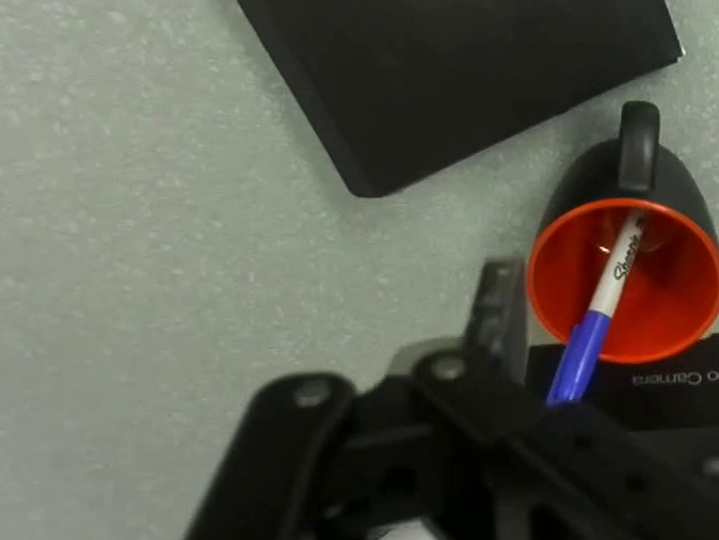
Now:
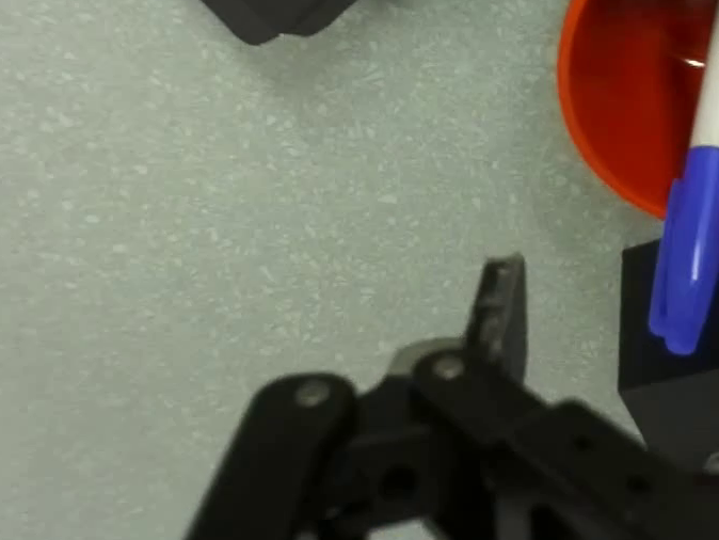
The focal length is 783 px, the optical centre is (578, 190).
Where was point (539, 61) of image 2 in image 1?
[508, 221]
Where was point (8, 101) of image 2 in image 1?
[142, 162]
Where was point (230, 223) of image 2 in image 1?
[267, 272]
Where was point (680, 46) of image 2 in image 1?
[595, 237]
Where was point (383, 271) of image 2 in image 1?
[363, 326]
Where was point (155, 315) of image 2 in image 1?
[183, 321]
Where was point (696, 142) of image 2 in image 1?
[592, 307]
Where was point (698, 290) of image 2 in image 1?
[577, 387]
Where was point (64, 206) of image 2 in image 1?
[149, 235]
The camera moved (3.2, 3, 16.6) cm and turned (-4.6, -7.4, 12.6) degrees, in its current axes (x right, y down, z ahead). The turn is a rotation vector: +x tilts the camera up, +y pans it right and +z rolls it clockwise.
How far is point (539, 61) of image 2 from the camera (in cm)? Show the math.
In image 1: (508, 221)
Lens distortion: small
With the camera's turn undone = (508, 221) rotated by (4.6, 7.4, -12.6) degrees = (610, 162)
Shift in y = 162 − 61 = 101 px
Pixels from centre = 162 − 190 = -28 px
Depth = (focal length × move down − pixels from centre × move ahead) / shift = (783 × 3 − (-28) × 16.6) / 101 = (2349 − (-464.8)) / 101 = 2813.8 / 101 = 27.9 cm
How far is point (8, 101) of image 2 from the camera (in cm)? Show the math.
In image 1: (142, 162)
Lens distortion: small
With the camera's turn undone = (142, 162) rotated by (4.6, 7.4, -12.6) degrees = (263, 183)
Shift in x = 263 − 8 = 255 px
Pixels from centre = 263 − 578 = -315 px
Depth = (focal length × move right − pixels from centre × move ahead) / shift = (783 × 3.2 − (-315) × 16.6) / 255 = (2505.6 − (-5229)) / 255 = 7734.6 / 255 = 30.3 cm
